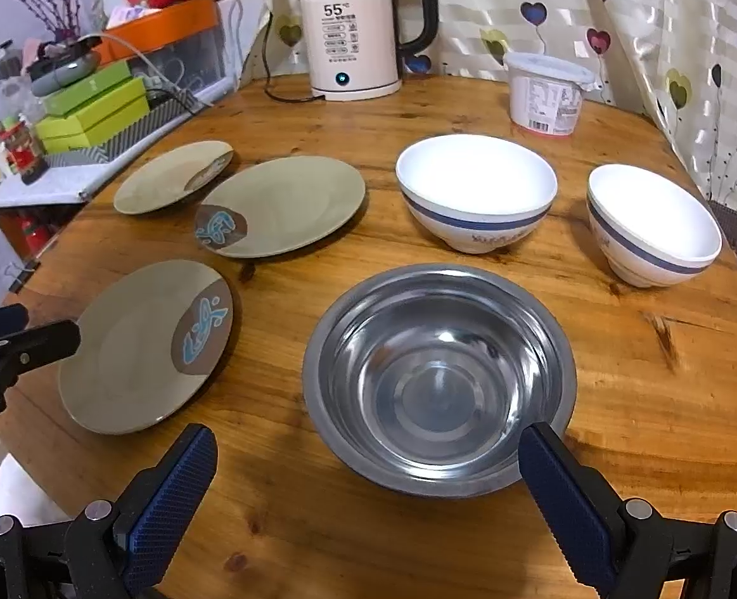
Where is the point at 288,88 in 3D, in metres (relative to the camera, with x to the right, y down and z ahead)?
(-0.143, -0.383, 0.621)

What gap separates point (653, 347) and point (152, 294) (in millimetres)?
371

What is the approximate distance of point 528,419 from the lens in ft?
0.582

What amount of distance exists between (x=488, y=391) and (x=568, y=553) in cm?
13.6

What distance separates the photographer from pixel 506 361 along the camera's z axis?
0.665 ft

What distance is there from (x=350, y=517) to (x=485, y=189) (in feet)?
0.784

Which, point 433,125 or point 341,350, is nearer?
point 341,350

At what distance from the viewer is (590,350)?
0.709ft

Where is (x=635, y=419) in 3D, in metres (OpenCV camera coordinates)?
(0.156, 0.068, 0.180)

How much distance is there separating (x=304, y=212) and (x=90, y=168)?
493mm

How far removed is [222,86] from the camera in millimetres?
727

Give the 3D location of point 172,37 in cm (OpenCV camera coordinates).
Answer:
(-38.4, -52.4, 56.8)

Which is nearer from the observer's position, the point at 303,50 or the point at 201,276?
the point at 201,276

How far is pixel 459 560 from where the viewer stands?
14.7 cm

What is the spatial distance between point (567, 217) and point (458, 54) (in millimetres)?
450

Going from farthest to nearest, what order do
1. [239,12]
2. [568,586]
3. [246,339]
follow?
[239,12], [246,339], [568,586]

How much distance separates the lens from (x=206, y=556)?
0.500ft

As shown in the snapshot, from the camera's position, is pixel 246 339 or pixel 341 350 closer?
pixel 341 350

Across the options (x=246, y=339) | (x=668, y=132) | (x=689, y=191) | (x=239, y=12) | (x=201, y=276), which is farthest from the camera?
(x=239, y=12)

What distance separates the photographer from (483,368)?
209 mm

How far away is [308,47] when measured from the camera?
0.494 m

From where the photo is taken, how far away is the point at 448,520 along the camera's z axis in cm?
16.1

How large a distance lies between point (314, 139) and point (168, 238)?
0.700 ft
